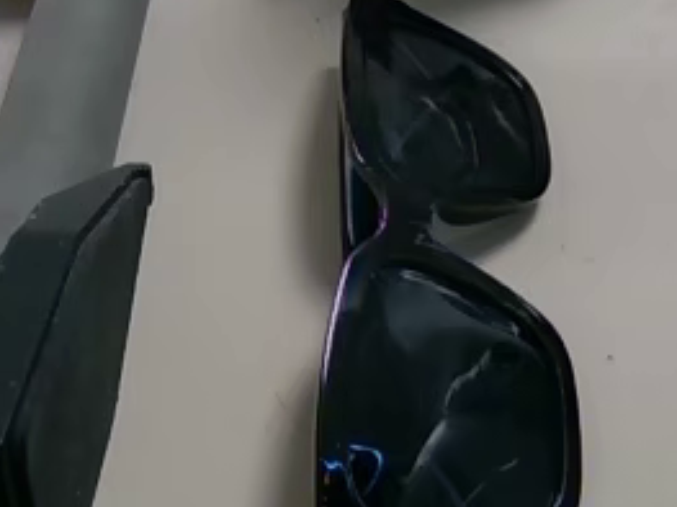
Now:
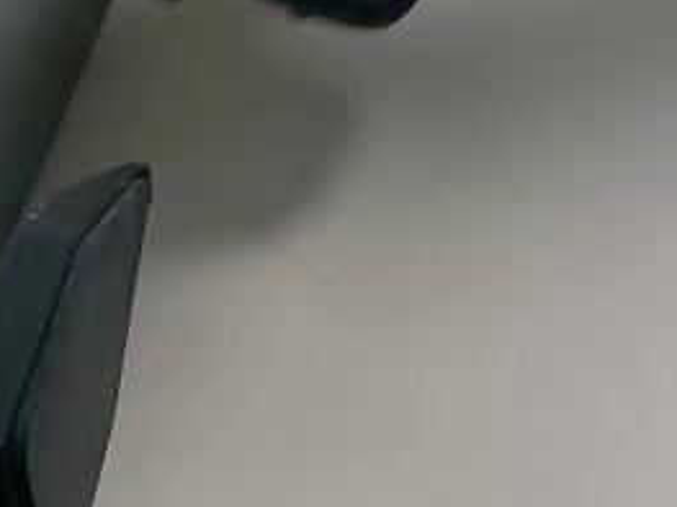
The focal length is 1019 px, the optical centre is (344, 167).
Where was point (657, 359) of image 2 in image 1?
out of view
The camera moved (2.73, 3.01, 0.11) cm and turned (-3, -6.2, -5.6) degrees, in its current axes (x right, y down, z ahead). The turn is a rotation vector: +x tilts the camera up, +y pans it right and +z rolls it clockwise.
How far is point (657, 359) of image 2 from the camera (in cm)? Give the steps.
Match in image 1: out of view, so can't triangulate
Depth ≈ 18.6 cm
